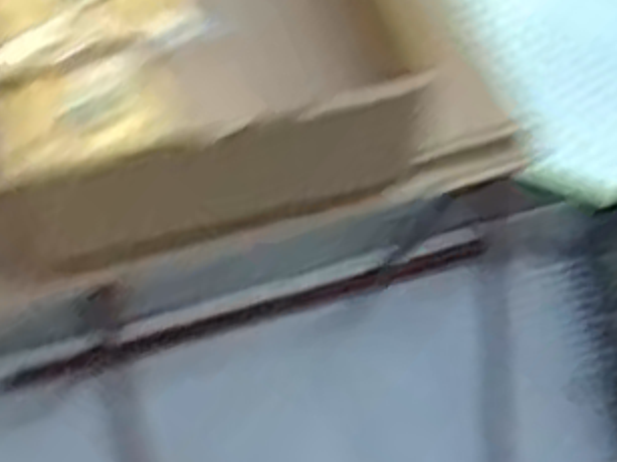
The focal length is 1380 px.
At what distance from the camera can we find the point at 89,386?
1367 millimetres

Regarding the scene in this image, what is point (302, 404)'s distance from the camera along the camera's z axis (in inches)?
54.54

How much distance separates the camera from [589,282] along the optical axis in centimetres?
132.5

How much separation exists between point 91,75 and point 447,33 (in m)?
0.231

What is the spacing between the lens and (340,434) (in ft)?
4.547

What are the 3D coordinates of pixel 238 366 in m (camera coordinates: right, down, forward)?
(-0.070, 0.136, 1.378)

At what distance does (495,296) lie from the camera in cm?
134.7

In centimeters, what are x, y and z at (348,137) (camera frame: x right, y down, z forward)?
(2.0, -4.6, 69.6)

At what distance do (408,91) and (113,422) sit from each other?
77.3cm

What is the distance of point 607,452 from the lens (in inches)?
52.76

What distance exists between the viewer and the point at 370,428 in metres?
1.386

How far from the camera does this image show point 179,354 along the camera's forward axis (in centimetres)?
136.9

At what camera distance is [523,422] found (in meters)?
1.358

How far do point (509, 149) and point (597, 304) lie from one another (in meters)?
0.597

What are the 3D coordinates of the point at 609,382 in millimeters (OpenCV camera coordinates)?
(294, 148, 1331)
